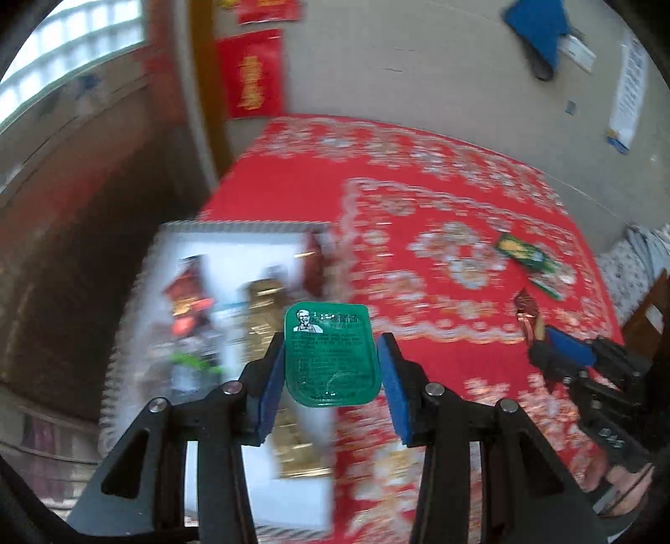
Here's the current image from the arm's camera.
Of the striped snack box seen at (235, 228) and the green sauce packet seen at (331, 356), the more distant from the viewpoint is the striped snack box.
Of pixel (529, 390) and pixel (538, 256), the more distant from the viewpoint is pixel (538, 256).
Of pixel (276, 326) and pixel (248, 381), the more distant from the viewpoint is pixel (276, 326).
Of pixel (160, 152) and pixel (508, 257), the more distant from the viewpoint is pixel (160, 152).
